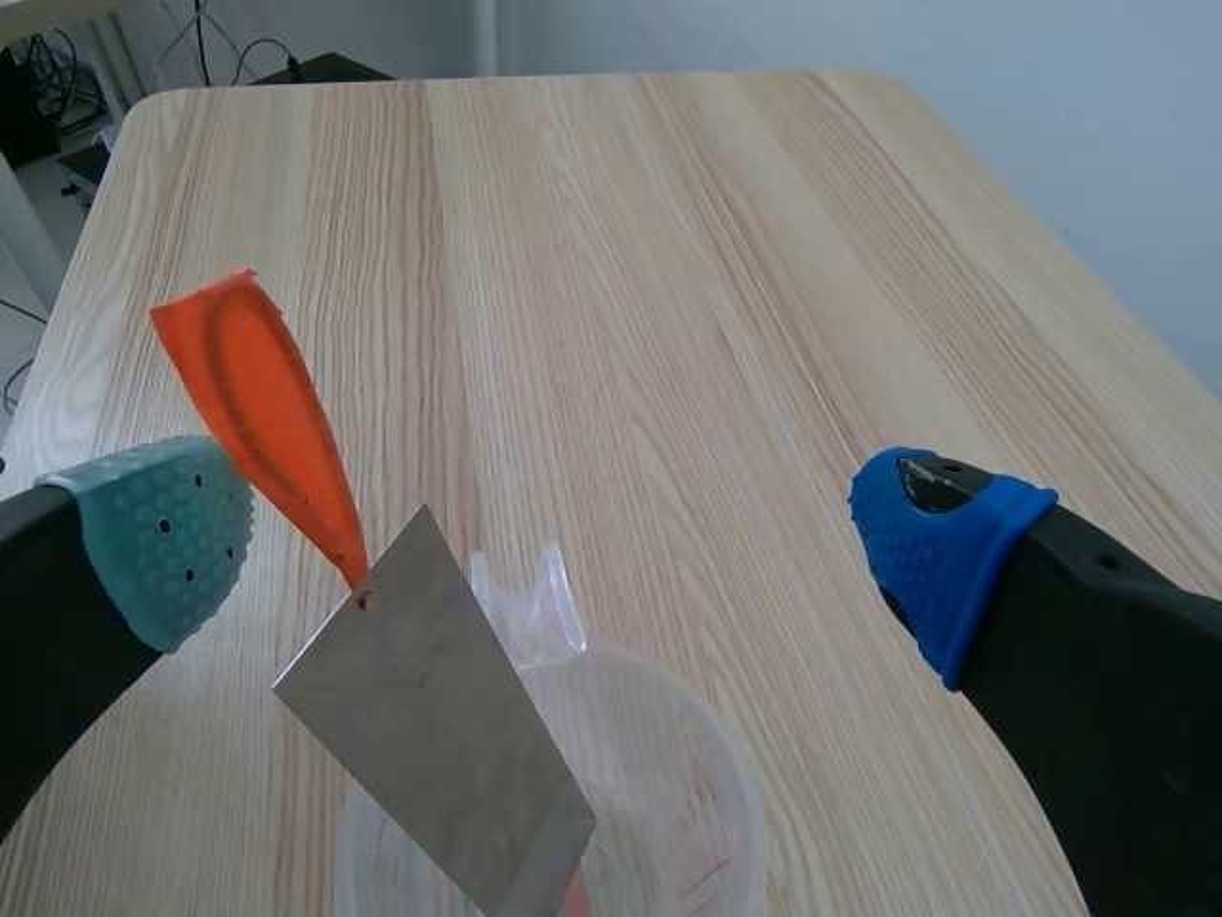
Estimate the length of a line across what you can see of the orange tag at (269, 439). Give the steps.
Physical size ≈ 1.3 cm
Endpoints: (232, 459), (324, 411)
Size in pixels = √((324 − 232)² + (459 − 411)²) = 104 px
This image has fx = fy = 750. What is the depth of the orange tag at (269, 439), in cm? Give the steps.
Depth = focal length × physical size ÷ size in pixels = 750 × 1.3 ÷ 104 = 9.4 cm
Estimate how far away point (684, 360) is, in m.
0.390
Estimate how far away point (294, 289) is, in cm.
40.8
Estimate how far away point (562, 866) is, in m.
0.208
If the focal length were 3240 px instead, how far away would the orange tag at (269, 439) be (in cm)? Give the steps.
Depth = focal length × physical size ÷ size in pixels = 3240 × 1.3 ÷ 104 = 40.5 cm
